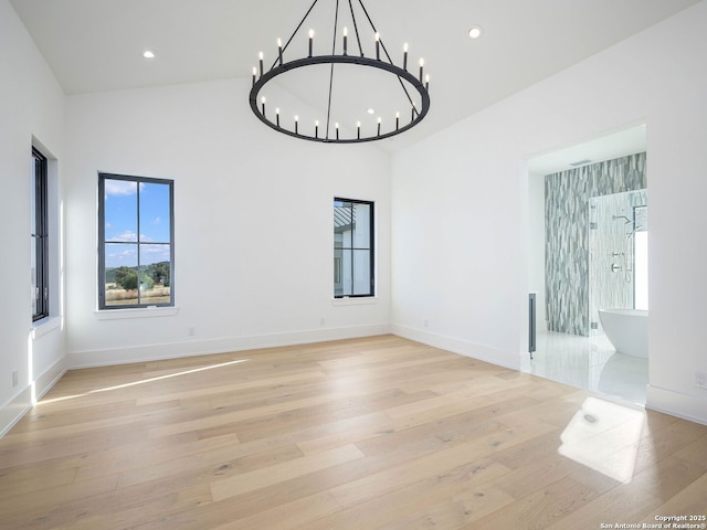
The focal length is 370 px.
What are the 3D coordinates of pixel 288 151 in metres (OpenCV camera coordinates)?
(-0.93, -1.64, 5.31)

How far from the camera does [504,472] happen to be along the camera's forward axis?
6.72 feet

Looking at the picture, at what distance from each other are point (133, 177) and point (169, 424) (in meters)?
3.14

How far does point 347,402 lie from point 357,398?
131 mm

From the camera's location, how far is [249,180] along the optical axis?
197 inches

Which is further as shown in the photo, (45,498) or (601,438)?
(601,438)

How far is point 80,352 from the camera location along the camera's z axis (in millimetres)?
4141

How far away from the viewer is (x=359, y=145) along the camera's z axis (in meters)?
5.86

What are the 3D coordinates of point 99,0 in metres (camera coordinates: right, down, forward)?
(-1.97, -2.05, 2.85)

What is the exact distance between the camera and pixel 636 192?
5449 mm

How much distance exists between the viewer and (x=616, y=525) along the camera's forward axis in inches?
64.1

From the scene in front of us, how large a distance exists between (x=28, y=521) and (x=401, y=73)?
9.58ft

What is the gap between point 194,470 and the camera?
2.08 meters

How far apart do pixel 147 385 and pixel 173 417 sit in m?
0.96

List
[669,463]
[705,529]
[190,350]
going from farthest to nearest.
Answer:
[190,350] > [669,463] > [705,529]

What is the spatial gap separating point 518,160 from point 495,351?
2.17m

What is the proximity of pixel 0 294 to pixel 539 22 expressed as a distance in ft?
15.3

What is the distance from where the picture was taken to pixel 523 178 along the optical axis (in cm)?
404

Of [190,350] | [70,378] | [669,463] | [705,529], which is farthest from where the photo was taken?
[190,350]

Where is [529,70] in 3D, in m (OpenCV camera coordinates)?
(1.76, -1.95, 3.67)

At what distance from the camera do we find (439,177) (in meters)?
5.14

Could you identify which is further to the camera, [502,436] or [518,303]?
[518,303]

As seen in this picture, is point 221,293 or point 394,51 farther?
point 221,293
